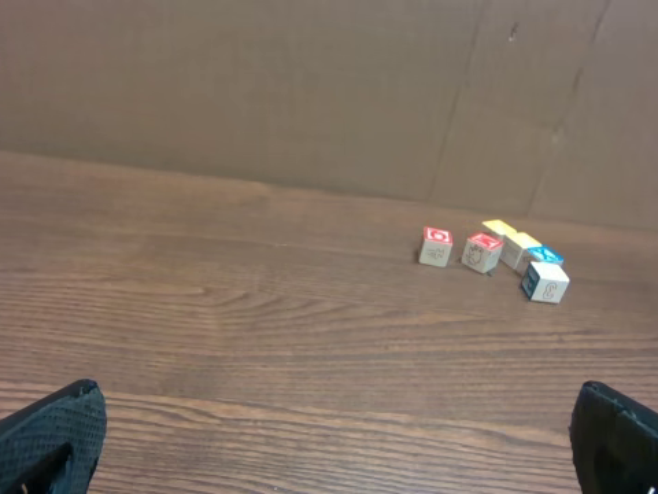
Next: pixel (82, 102) or pixel (59, 384), which is closer to the camera?
=> pixel (59, 384)
Which one is less deep in the scene, pixel (535, 136) or pixel (92, 258)?
=> pixel (92, 258)
Distance of the cardboard wall seen at (235, 83) from the lens (inches)?
=> 22.0
the depth at pixel (559, 58) (inches)?
=> 21.1
Compute the depth of pixel (241, 450) in camera coordinates. Measure in inches.
=> 10.4
What is the true 3D distance from the cardboard wall seen at (235, 83) to pixel (82, 102) (inches)?
=> 8.0
I need to know if pixel (561, 463) is closer than 21 inches to the camera.
=> Yep.
